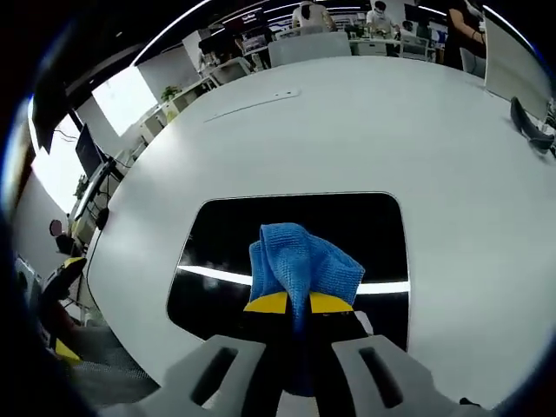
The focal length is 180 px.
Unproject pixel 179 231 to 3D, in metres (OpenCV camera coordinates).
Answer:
(-0.148, 0.028, 0.219)

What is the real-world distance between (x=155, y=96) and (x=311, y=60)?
16.537 ft

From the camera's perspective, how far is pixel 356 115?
262 millimetres

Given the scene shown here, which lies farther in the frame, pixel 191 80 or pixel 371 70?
pixel 191 80

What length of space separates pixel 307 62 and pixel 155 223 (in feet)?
3.054

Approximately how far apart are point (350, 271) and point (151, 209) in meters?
0.350

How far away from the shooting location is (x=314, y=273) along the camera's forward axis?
0.355 ft

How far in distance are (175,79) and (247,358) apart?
222.28 inches

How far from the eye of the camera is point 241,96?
52.8cm

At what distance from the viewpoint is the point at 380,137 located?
0.214 m

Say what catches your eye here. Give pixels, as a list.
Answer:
- window (122,91)
- dark mirror (261,234)

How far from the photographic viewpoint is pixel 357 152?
0.207 m

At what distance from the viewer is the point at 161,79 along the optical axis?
10.048ft

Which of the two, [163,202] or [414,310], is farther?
[163,202]

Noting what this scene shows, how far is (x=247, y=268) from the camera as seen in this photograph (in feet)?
0.509

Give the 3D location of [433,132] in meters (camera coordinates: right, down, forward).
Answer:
(0.225, -0.121, 0.194)

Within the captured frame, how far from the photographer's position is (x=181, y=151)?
392 mm

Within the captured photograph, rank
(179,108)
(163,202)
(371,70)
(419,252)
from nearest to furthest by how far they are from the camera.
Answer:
(419,252) < (163,202) < (371,70) < (179,108)
